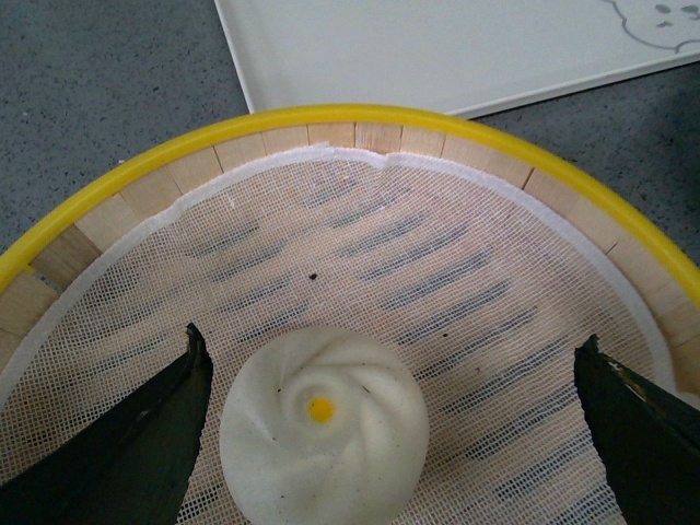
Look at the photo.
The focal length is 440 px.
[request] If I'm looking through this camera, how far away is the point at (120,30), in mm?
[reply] about 295 millimeters
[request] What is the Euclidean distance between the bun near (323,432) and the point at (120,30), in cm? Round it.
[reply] about 32 centimeters
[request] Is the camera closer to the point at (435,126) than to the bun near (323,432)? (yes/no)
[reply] no
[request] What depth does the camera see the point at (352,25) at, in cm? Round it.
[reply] about 29 centimeters
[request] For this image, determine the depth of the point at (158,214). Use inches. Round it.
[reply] about 6 inches
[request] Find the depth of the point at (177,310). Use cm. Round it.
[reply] about 16 centimeters
